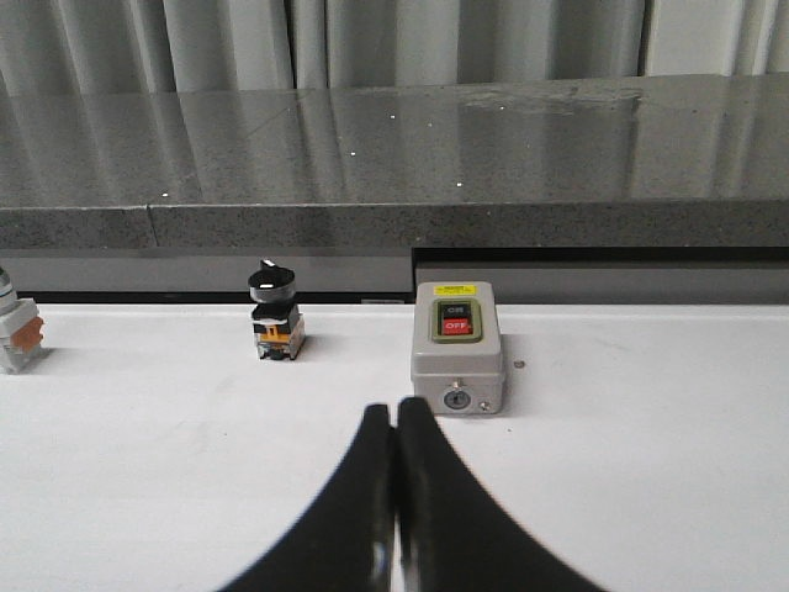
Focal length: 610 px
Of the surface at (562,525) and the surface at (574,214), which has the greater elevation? surface at (574,214)
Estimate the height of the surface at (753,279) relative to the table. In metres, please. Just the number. 0.023
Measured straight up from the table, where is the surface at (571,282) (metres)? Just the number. 0.019
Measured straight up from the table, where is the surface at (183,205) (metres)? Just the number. 0.095
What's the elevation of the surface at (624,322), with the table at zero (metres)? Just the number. 0.000
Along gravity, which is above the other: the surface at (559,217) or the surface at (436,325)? surface at (559,217)
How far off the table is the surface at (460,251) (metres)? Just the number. 0.048
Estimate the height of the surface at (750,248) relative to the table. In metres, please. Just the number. 0.051
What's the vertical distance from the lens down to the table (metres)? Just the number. 0.258
